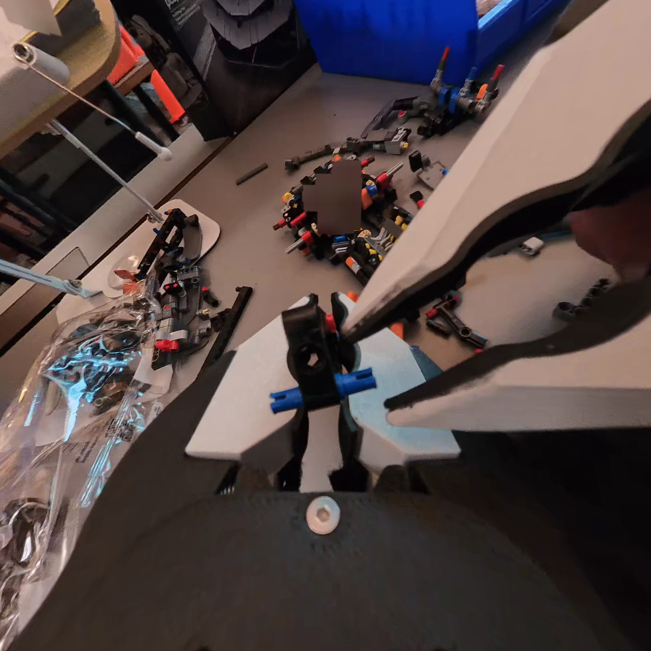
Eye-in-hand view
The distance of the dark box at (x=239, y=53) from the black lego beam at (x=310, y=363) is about 20.8 in.
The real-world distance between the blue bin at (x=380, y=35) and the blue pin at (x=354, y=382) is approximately 17.0 in.
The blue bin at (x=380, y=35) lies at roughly 12.4 in from the camera.
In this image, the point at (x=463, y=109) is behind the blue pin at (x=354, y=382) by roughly 7.6 in.
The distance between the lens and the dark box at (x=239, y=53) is 15.4 in.
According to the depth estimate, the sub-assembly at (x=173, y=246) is 12.9 in from the camera.
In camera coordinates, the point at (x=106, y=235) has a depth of 17.1 in.
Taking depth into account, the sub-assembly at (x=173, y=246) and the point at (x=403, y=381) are 13.4 in apart.
